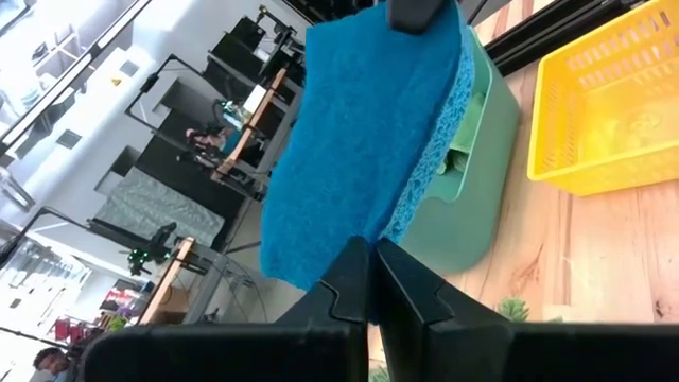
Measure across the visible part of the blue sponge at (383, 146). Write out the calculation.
Actual size ~ 5.3 cm
Edge pixels: (295, 125), (440, 161)
Size in pixels = sqrt((440 - 295)**2 + (161 - 125)**2) = 149 px
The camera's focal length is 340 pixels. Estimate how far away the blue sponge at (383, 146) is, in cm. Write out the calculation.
Distance from the camera = focal length * actual size / size in pixels = 340 * 5.3 / 149 = 12.1 cm
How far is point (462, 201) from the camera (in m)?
0.31
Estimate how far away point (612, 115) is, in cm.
31.7
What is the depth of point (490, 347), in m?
0.04
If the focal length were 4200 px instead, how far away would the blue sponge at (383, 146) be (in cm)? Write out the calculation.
Distance from the camera = focal length * actual size / size in pixels = 4200 * 5.3 / 149 = 149.4 cm
